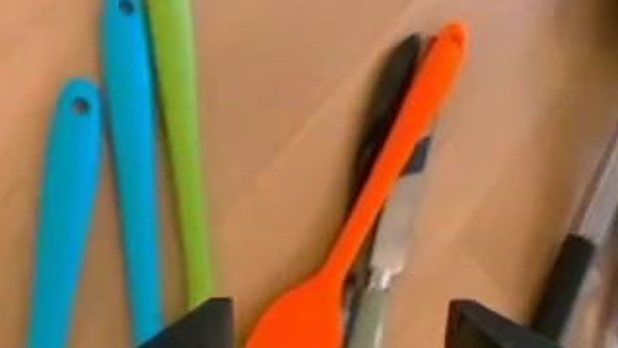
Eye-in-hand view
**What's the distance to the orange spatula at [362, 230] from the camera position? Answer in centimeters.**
Somewhere near 26.9 cm.

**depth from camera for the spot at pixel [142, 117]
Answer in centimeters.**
22.7 cm or so.

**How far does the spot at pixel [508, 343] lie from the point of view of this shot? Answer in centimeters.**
8.6 cm or so.

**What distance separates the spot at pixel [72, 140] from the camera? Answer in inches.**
The camera is 8.4 in from the spot at pixel [72, 140].

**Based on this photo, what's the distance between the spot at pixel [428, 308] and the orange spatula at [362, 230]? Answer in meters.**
Around 0.057 m.

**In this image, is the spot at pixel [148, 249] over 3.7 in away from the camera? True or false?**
True

